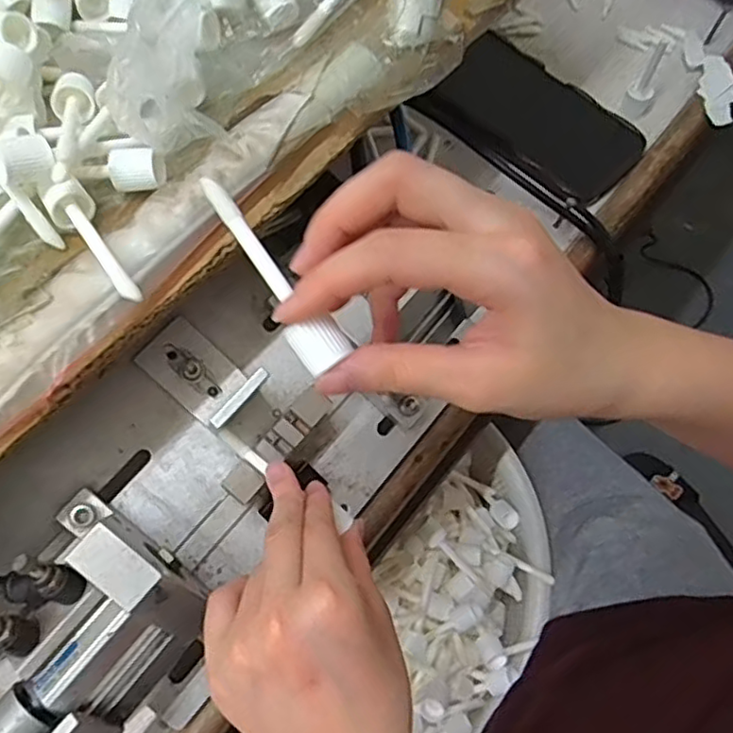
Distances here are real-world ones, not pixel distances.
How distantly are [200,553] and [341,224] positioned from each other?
0.697 feet

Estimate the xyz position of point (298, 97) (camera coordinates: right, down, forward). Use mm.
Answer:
(-32, -126, 306)

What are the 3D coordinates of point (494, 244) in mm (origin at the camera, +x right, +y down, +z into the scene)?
(40, -39, 205)

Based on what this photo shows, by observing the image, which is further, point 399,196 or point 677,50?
point 677,50

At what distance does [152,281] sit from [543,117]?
33.8 centimetres

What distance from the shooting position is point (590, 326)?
0.222 m

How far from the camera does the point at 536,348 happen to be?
0.706ft

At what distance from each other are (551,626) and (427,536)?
0.114 metres

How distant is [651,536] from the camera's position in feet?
1.674

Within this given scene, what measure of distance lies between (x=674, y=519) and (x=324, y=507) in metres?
0.368

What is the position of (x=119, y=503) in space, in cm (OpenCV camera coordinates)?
(-13.1, 7.3, 34.4)

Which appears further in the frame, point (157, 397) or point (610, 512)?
point (610, 512)

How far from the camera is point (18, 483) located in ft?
1.102

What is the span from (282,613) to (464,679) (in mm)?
320

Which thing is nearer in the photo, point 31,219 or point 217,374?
point 31,219

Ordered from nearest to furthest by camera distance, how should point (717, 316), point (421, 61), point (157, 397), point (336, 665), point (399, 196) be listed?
point (399, 196) → point (336, 665) → point (421, 61) → point (157, 397) → point (717, 316)

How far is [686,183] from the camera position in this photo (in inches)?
52.07

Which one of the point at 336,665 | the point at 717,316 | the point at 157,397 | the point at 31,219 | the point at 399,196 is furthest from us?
the point at 717,316

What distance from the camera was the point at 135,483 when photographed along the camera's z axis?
347 millimetres

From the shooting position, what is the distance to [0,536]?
0.328 metres

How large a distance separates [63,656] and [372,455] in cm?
18.3

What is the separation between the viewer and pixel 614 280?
461 mm

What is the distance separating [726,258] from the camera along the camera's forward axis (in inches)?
53.71
